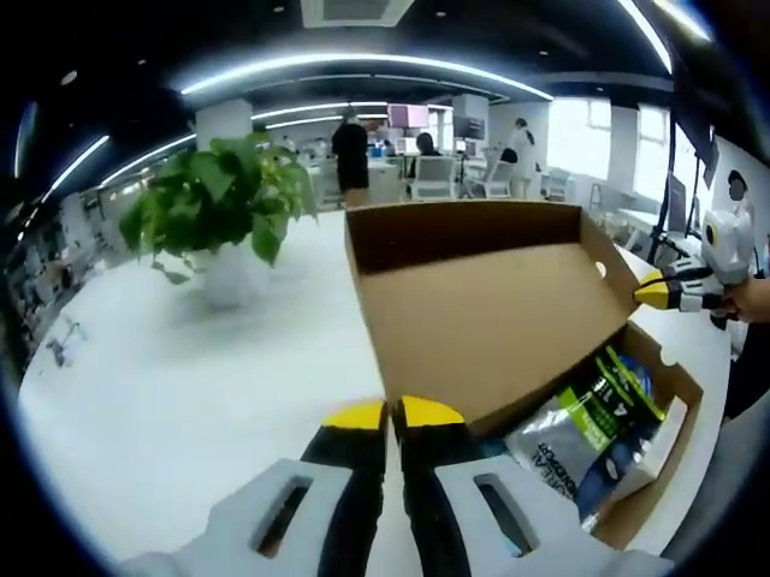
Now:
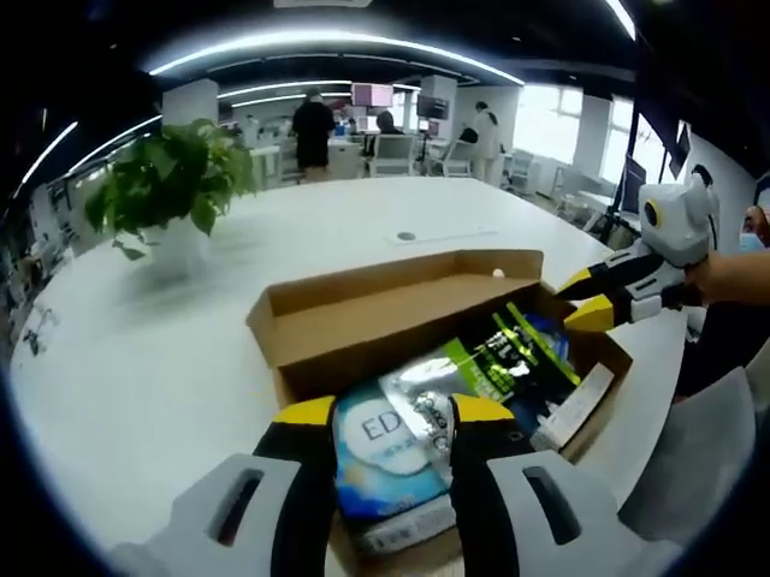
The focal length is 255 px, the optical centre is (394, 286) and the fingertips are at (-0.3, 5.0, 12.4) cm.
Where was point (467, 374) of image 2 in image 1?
[579, 422]
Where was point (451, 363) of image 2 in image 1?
[565, 412]
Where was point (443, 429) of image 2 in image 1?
[560, 478]
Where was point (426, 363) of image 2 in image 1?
[543, 414]
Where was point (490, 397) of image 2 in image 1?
[598, 441]
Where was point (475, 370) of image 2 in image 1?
[586, 417]
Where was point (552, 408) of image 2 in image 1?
[645, 445]
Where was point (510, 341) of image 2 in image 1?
[611, 385]
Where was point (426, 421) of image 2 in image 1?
[546, 473]
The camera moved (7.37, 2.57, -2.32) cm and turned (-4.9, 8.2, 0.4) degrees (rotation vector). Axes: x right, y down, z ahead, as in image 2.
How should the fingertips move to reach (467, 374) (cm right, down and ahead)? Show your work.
In image 1: (579, 422)
Lens distortion: too large to triangulate
Depth by eye ≈ 20.6 cm
Right of the camera ≈ 6.4 cm
Down from the camera ≈ 7.7 cm
From the fingertips = (right, down, depth) − fingertips = (6.4, 7.7, 20.6) − (-0.3, 5.0, 12.4) = (6.7, 2.7, 8.2) cm
Between the fingers? no
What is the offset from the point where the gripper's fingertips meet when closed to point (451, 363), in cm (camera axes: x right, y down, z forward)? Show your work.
In image 1: (565, 412)
Lens distortion: too large to triangulate
Depth by eye ≈ 21.3 cm
Right of the camera ≈ 5.1 cm
Down from the camera ≈ 6.8 cm
From the fingertips = (right, down, depth) − fingertips = (5.1, 6.8, 21.3) − (-0.3, 5.0, 12.4) = (5.4, 1.8, 8.9) cm
Between the fingers? no
